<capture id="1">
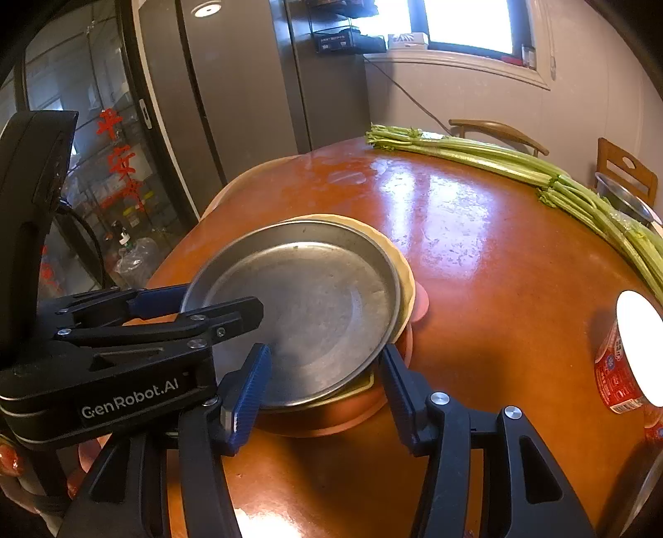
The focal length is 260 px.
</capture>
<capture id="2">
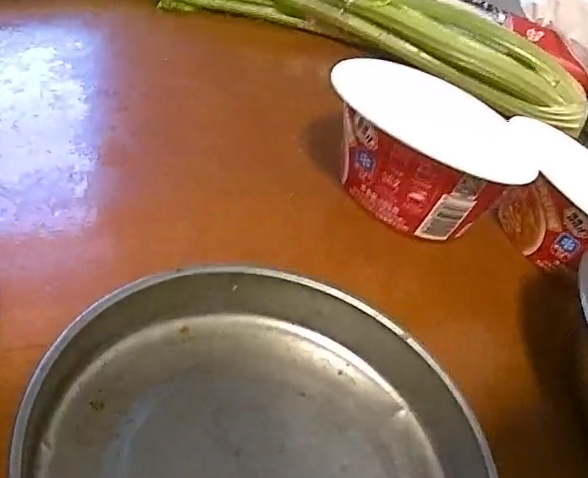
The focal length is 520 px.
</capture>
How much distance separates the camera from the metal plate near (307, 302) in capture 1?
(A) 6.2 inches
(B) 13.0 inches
A
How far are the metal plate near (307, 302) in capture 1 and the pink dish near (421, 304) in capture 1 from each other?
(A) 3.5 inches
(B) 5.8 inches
A
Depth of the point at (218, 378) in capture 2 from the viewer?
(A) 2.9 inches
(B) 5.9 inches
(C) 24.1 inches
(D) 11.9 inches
B
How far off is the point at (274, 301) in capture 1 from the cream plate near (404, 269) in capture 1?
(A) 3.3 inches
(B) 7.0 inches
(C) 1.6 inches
A
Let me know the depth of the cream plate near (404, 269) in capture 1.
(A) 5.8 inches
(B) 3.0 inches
A
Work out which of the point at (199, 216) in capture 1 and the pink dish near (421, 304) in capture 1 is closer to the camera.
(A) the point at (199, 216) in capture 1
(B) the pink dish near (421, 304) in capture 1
B
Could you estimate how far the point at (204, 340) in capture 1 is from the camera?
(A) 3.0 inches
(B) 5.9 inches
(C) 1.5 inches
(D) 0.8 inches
A
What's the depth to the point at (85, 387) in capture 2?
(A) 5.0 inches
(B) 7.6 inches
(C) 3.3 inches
A
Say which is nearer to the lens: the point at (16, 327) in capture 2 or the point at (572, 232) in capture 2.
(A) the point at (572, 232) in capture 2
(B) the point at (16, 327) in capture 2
B
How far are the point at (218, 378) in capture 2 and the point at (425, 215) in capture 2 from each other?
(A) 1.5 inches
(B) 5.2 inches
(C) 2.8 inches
B
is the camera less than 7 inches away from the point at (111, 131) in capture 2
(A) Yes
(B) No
B
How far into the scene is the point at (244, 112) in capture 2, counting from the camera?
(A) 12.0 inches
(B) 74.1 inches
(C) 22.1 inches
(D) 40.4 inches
A
